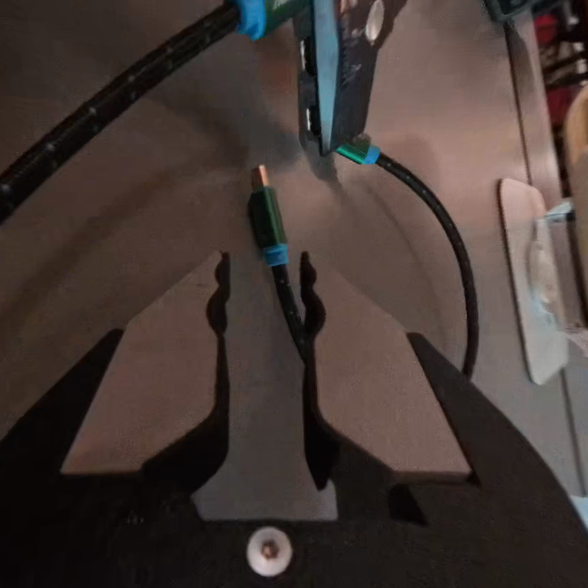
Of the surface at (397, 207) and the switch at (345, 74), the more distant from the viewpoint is the surface at (397, 207).
